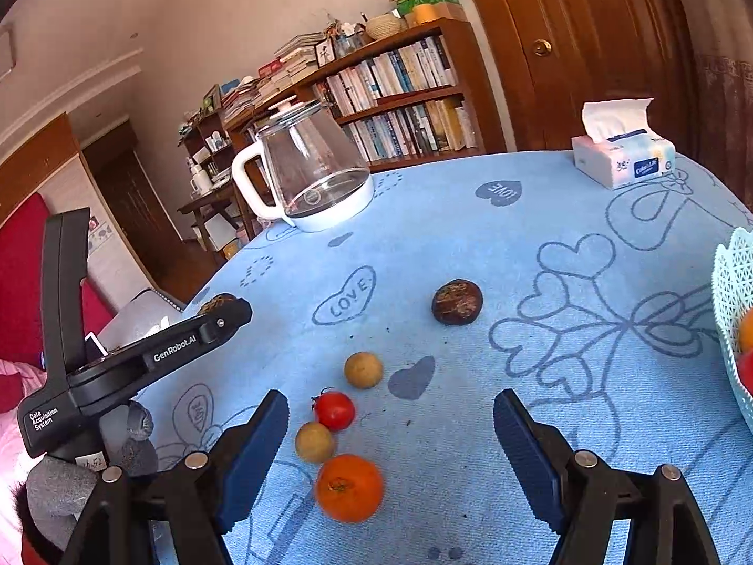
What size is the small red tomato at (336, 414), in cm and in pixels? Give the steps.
Real size ≈ 2.8 cm
Endpoints: (325, 391), (343, 428)
Size in the image = √((343 - 325)² + (428 - 391)²) = 41 px
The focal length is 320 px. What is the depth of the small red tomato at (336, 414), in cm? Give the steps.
Depth = focal length × real size / size in the image = 320 × 2.8 / 41 = 21.9 cm
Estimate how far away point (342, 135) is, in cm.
43.5
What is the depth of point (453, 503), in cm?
14.9
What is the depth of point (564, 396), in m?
0.169
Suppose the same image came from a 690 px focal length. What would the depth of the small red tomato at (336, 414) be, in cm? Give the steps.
Depth = focal length × real size / size in the image = 690 × 2.8 / 41 = 47.1 cm
